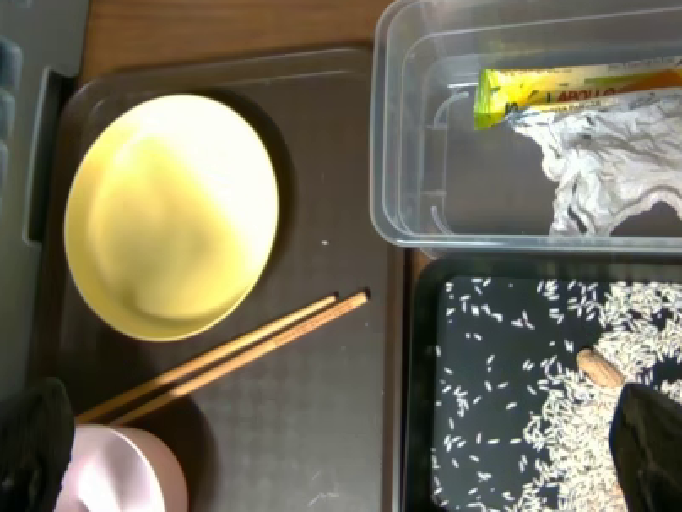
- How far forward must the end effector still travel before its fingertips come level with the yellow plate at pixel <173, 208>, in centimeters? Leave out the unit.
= 32.0
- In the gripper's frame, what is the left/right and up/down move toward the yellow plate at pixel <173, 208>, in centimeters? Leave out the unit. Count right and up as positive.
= -12.7, -9.1
